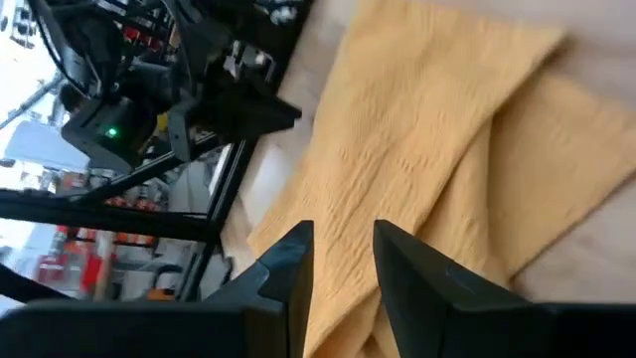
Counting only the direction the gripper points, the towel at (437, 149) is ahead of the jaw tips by 0.105m.
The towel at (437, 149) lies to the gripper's right.
